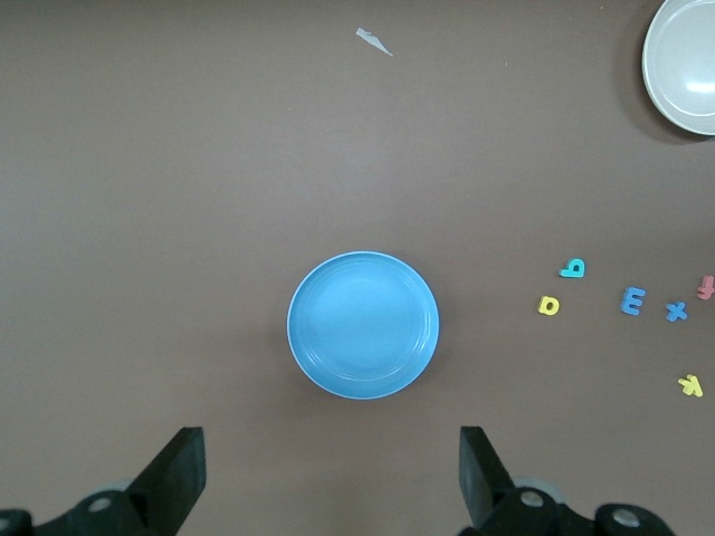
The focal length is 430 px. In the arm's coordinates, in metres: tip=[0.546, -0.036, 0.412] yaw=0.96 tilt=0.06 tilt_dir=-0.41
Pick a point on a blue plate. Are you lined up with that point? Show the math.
Blue plate: at (363, 318)
Where the gripper would land: (349, 275)
Offset right in the image ≈ 0.017 m
Offset up in the image ≈ -0.059 m
Image right, in the arm's axes = (cos(yaw), sin(yaw)) = (cos(0.96), sin(0.96)) = (0.574, 0.819)
Image up, in the arm's axes = (-sin(yaw), cos(yaw)) = (-0.819, 0.574)
Move = offset right × image right + offset up × image up = 0.017 × (0.574, 0.819) + (-0.059) × (-0.819, 0.574) = (0.058, -0.020) m
Target = tip + move = (0.546, -0.036) + (0.058, -0.020) = (0.604, -0.056) m
Distance to move = √(0.058² + (-0.020)²) = 0.061 m
Lined up (within 0.02 m)? 0.061 ≥ 0.02, so no
